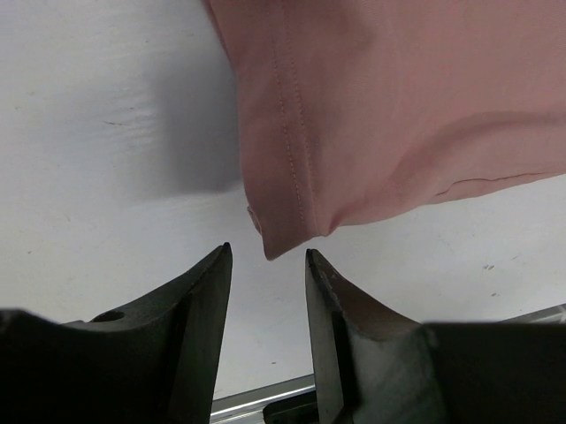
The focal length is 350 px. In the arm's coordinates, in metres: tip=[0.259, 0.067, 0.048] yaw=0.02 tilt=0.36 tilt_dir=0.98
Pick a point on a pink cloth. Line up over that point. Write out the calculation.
Pink cloth: pixel (429, 108)
Going straight down, the gripper lands at: (267, 255)
Error right in the image: about 0.091 m
Error up in the image: about 0.046 m
Image right, in the arm's axes = (cos(yaw), sin(yaw)) = (cos(0.02), sin(0.02)) = (1.000, 0.020)
Image up, in the arm's axes = (-sin(yaw), cos(yaw)) = (-0.020, 1.000)
Move = error right * image right + error up * image up = 0.091 * (1.000, 0.020) + 0.046 * (-0.020, 1.000) = (0.090, 0.048) m
Goal = tip + move = (0.259, 0.067) + (0.090, 0.048) = (0.349, 0.115) m
Distance to move = sqrt(0.090^2 + 0.048^2) = 0.102 m
Lined up to begin with (within 0.02 m)? 0.102 >= 0.02, so no
